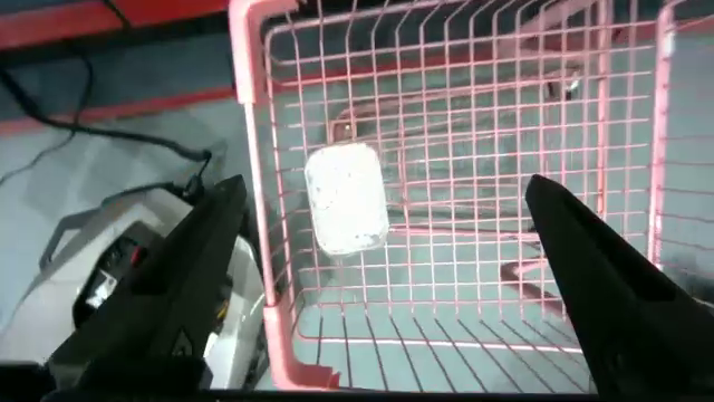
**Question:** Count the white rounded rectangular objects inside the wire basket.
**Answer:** Just one.

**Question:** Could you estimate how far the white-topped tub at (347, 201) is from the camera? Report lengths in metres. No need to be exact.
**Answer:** ~0.32 m.

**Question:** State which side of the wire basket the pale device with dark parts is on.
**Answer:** The pale device is next to the basket, on its left side.

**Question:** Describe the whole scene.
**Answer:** A pink wire basket holds a white, rounded rectangular object, with a grey floor visible through the mesh. Two dark gripper fingers reach in from the left and right edges. At the left are a pale device with dark parts, some black cables and a red horizontal bar.

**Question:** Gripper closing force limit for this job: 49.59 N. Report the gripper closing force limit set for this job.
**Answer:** The gripper closing force limit is 49.59 N.

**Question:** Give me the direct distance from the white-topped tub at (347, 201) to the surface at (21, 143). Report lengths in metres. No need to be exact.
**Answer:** ~1.27 m.

